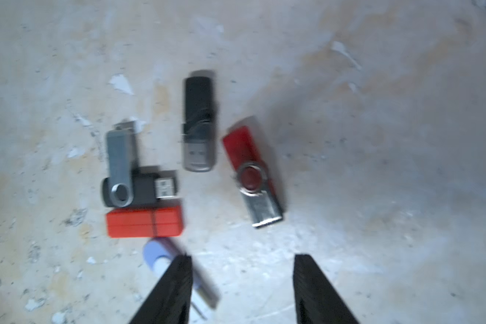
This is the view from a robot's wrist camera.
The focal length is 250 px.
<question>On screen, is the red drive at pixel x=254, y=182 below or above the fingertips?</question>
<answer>Above.</answer>
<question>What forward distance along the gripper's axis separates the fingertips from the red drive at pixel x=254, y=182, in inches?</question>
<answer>2.1 inches.</answer>
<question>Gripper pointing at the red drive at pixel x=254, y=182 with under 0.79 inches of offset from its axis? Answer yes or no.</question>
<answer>Yes.</answer>
